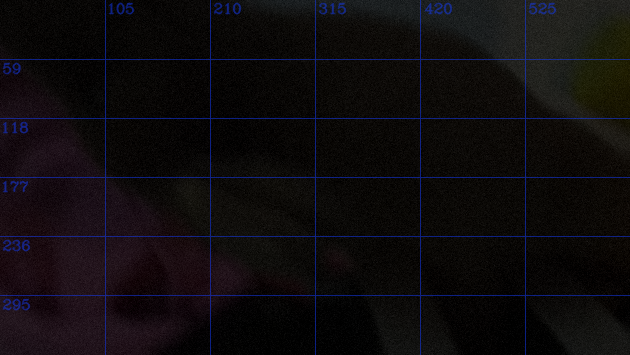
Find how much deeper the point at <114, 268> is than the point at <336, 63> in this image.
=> It's 0.191 metres farther away.
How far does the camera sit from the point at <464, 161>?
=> Looks like 0.128 metres.
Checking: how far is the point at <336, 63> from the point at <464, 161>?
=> I'd say 0.028 metres.
